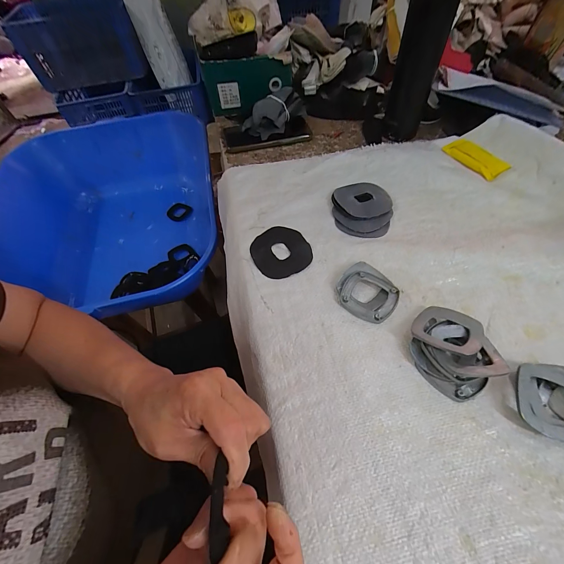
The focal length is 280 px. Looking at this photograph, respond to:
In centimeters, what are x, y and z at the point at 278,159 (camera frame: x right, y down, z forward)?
(-0.7, -22.3, 50.2)

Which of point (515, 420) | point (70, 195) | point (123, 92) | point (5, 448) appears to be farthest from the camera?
point (123, 92)

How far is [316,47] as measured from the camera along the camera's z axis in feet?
2.091

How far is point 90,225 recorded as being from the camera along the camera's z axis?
77.5 centimetres

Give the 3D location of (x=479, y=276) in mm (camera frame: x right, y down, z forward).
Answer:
(243, -7, 340)

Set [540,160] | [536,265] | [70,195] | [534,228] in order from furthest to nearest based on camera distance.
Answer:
[70,195] > [540,160] > [534,228] > [536,265]

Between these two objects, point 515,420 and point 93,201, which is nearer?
point 515,420

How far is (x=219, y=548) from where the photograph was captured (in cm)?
15.4

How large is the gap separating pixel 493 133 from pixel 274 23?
0.536 meters

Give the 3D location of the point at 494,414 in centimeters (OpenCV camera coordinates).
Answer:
(19.9, 12.4, 25.9)

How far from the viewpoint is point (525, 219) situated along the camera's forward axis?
0.390m

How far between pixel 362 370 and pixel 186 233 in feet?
2.016

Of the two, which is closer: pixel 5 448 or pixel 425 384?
pixel 5 448

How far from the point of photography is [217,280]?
1240 mm

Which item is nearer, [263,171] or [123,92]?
[263,171]

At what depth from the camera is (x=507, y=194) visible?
424mm

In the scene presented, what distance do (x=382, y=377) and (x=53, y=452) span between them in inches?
10.92

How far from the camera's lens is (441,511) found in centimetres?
22.3

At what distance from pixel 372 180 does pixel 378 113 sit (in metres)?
0.237

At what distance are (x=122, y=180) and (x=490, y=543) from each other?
1.043 meters

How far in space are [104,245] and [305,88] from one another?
63.7 centimetres

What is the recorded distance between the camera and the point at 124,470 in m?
0.300

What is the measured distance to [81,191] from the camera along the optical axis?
79.8cm
